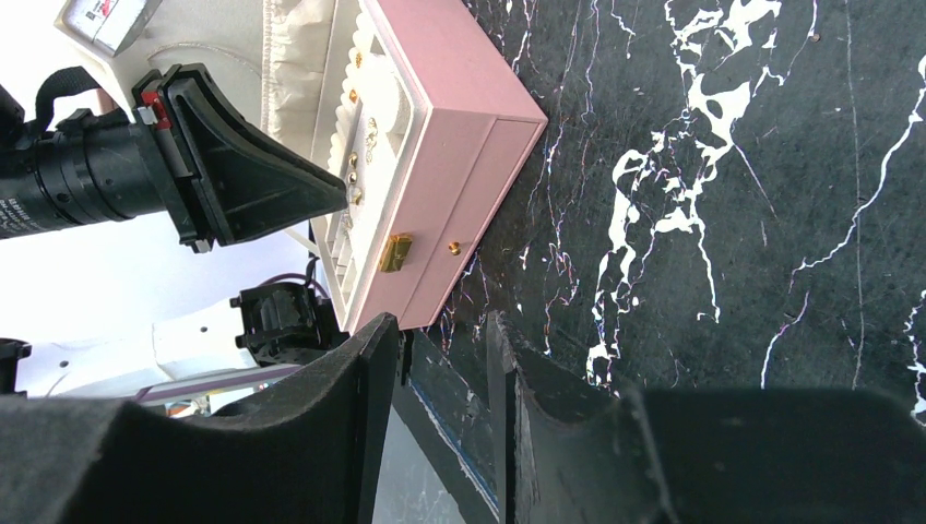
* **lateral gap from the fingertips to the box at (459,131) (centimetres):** right: 0.7
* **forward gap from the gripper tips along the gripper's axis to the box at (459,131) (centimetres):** 14.2
